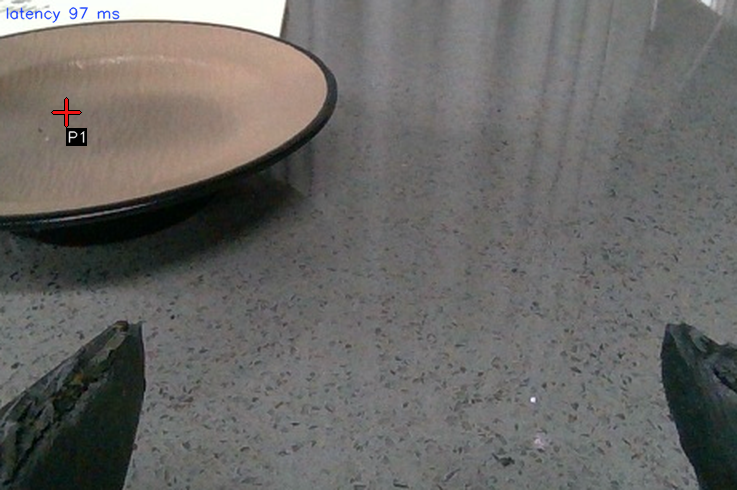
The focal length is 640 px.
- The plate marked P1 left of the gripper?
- yes
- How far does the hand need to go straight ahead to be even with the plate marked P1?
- 24.7 cm
